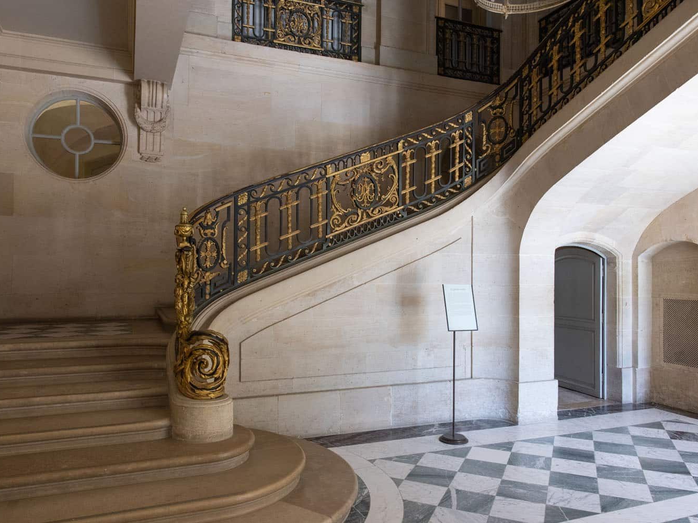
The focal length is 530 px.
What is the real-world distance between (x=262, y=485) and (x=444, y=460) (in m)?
1.75

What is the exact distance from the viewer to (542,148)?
199 inches

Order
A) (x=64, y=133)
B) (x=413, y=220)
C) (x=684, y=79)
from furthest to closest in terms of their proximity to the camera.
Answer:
(x=64, y=133), (x=413, y=220), (x=684, y=79)

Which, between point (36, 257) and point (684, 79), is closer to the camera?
point (684, 79)

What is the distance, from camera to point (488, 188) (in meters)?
5.35

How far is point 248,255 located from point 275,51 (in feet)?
11.5

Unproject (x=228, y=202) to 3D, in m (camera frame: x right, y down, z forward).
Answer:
(-1.02, -0.50, 4.48)

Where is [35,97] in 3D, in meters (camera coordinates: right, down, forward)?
(-3.54, -1.85, 5.92)

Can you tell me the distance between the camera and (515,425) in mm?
5374

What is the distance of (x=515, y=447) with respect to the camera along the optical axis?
4.68 meters

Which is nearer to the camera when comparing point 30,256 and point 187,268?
point 187,268

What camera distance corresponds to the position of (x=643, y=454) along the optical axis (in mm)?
4609

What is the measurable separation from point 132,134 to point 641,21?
5.30m

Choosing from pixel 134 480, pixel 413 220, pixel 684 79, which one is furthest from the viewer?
pixel 413 220

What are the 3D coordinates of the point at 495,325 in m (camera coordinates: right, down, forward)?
(1.51, 0.66, 5.54)

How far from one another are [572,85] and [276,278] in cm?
324

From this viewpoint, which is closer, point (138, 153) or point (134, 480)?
point (134, 480)

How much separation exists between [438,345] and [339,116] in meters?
3.59

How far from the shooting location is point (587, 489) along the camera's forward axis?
3827 millimetres

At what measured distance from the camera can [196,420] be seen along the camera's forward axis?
352 centimetres

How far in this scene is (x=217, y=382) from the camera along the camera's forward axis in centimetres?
359

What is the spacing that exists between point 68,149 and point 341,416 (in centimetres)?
439

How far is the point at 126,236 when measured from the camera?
20.4ft
